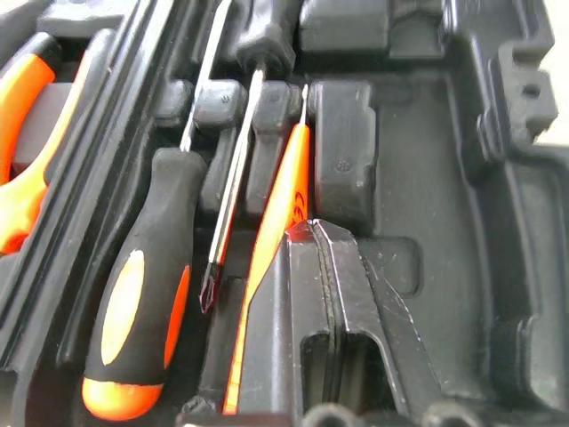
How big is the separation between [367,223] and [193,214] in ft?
0.195

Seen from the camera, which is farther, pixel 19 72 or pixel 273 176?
pixel 19 72

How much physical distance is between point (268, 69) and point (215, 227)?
0.227 feet

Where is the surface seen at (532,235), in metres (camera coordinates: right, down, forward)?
(0.068, 0.006, 0.096)

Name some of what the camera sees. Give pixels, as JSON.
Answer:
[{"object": "slim orange tester", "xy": [268, 259]}]

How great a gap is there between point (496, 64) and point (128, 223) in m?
0.134

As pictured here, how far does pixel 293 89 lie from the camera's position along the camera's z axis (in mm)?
130

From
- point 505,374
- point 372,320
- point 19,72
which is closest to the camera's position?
point 372,320

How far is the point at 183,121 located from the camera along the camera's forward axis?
13.8 centimetres

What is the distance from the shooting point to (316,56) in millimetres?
148

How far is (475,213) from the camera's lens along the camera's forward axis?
0.384 ft

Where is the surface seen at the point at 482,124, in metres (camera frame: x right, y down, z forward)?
(0.064, -0.029, 0.113)

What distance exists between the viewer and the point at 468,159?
0.398 ft

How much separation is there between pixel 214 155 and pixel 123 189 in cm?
3.5

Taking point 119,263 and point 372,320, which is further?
point 119,263

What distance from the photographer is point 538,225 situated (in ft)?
0.317

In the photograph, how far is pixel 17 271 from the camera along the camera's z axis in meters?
0.110

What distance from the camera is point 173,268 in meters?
0.111
